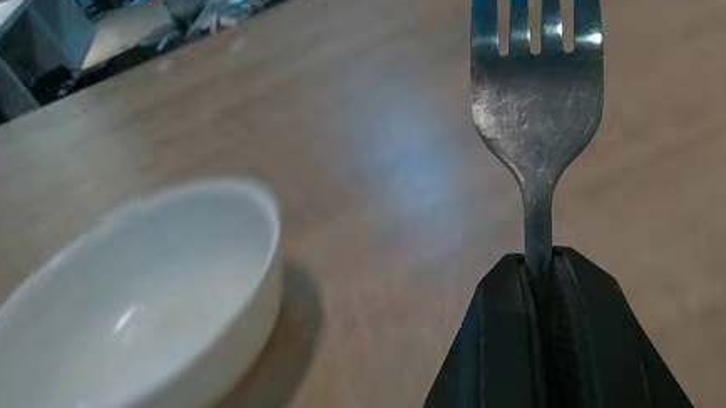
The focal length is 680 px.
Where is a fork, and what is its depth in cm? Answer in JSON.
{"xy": [537, 102], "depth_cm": 11.7}
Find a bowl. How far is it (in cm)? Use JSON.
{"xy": [132, 331], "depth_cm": 31.7}
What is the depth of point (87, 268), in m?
0.32
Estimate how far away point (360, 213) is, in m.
0.35
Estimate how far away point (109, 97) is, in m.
0.67
